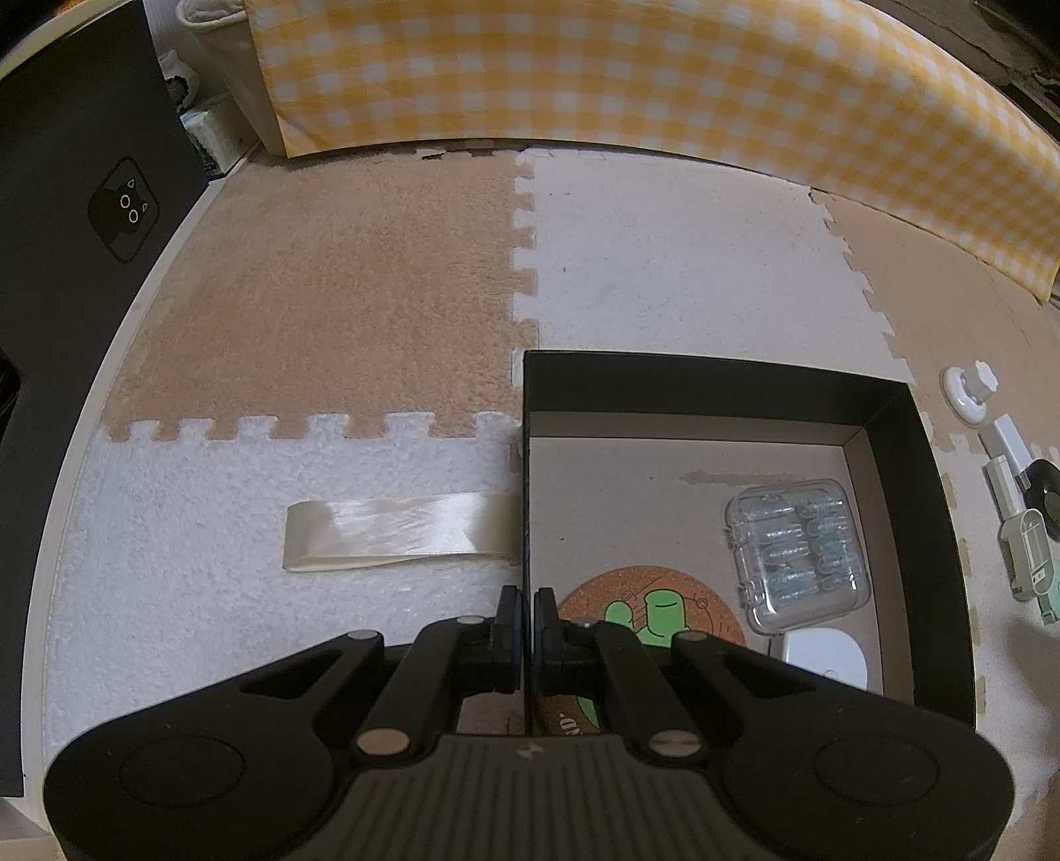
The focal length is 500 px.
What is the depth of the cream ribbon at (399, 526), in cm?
23.8
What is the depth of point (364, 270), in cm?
30.3
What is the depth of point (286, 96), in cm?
28.6
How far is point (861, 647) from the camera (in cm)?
20.8
